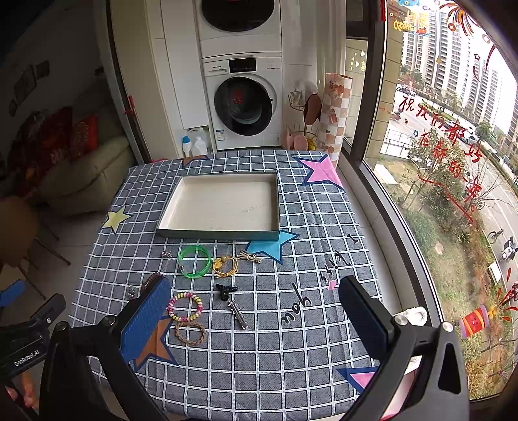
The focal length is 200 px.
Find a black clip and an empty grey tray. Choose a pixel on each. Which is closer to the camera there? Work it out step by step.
Black clip: at (225, 290), depth ~ 36.3 cm
Empty grey tray: at (220, 234), depth ~ 43.9 cm
Compare the depths: 36.3 < 43.9
Closer to the camera: black clip
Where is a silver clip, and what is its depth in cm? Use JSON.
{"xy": [238, 315], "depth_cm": 33.7}
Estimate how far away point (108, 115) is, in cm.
118.5
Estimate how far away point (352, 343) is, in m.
0.29
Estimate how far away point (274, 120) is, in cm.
152.0
